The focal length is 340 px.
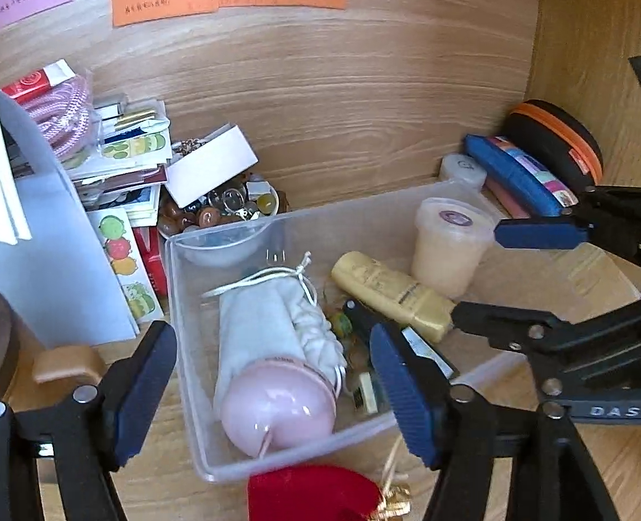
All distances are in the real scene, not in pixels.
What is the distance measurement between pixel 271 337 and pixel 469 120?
1.261 ft

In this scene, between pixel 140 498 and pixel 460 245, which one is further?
pixel 460 245

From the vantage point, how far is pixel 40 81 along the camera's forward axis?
144 mm

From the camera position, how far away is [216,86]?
0.842 ft

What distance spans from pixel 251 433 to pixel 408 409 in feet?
0.323

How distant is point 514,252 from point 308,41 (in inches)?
11.90

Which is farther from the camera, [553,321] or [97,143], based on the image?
[97,143]

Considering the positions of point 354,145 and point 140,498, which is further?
point 354,145

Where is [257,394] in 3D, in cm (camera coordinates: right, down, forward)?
(-2.9, 6.5, 15.3)

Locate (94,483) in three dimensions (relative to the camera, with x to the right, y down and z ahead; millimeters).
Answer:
(-40, 43, 43)

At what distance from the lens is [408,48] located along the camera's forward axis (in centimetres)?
30.0

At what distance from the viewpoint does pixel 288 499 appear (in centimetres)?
13.1

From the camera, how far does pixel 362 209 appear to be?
0.843 ft

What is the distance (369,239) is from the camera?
284mm

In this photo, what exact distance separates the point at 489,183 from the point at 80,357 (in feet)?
1.524

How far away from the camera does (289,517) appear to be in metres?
0.133

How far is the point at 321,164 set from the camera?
0.354m

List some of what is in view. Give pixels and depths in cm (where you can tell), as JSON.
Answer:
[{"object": "red velvet pouch", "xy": [308, 511], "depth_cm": 13.4}, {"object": "yellow tube", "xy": [391, 293], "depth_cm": 24.1}, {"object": "cream lidded tub", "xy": [452, 241], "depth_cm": 23.1}, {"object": "clear plastic bin", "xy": [187, 301]}, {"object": "white drawstring bag", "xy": [281, 395], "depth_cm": 15.5}]
